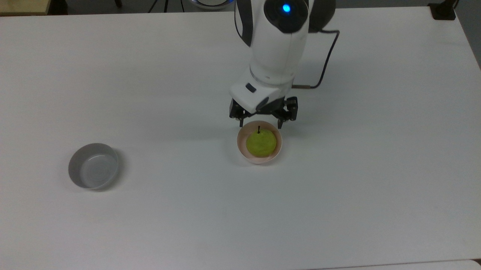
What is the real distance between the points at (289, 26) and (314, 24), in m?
0.125
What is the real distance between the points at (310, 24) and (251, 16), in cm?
11.6
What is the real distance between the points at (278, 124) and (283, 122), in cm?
1.9
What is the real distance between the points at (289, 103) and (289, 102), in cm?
0.3
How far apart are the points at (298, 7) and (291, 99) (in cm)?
25.2
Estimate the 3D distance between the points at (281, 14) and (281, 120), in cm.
31.5
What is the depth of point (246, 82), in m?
0.614
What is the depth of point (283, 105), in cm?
71.9
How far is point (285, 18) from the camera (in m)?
0.498
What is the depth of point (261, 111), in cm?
74.1
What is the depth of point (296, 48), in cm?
52.6
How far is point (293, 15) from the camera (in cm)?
50.2
